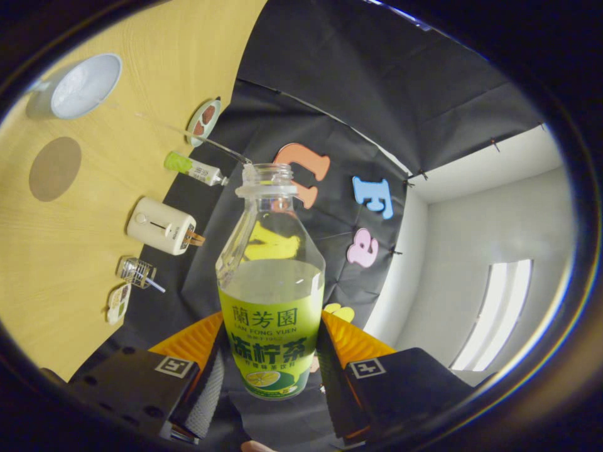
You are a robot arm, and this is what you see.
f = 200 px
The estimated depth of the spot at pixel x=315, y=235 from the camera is 100.0 cm.
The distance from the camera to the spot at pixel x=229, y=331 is 9.9 cm.
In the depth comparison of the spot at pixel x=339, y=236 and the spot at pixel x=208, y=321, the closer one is the spot at pixel x=208, y=321.
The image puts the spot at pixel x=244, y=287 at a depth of 9.1 cm.
